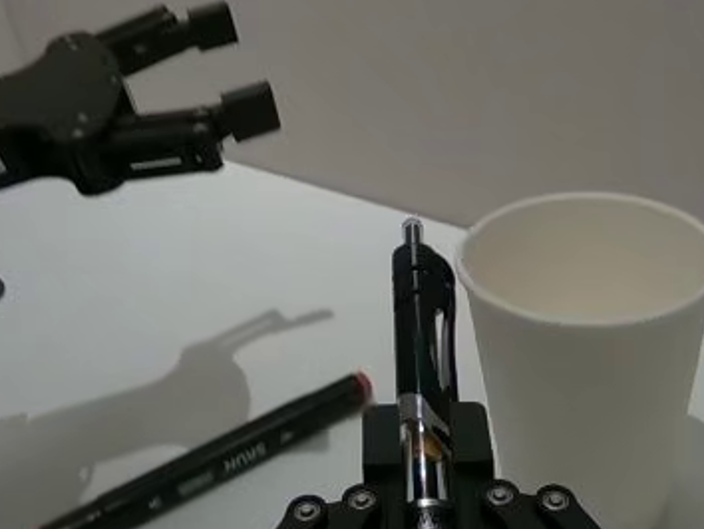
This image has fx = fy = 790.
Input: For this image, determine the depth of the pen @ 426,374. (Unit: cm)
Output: 16.2
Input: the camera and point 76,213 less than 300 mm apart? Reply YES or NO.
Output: NO
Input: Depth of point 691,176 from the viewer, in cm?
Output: 39.0
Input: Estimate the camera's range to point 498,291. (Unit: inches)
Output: 11.4
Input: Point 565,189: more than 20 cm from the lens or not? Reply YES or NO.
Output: YES
